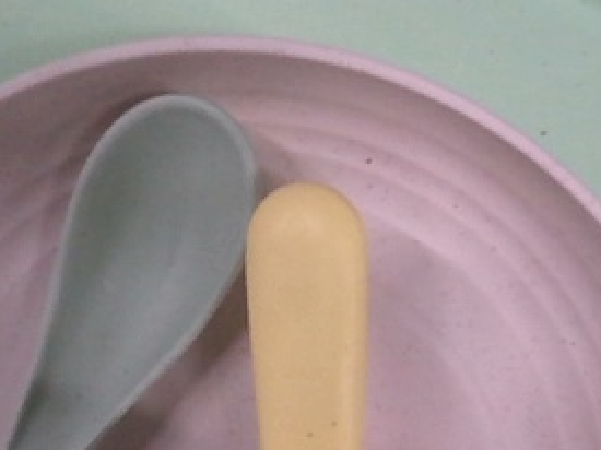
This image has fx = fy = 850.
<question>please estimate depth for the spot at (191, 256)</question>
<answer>about 6.8 inches</answer>
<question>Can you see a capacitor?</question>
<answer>nope</answer>
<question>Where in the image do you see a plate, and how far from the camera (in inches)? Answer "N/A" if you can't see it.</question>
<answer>(540, 442), 7.1 inches</answer>
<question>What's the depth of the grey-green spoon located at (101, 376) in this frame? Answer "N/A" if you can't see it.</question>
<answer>about 7.0 inches</answer>
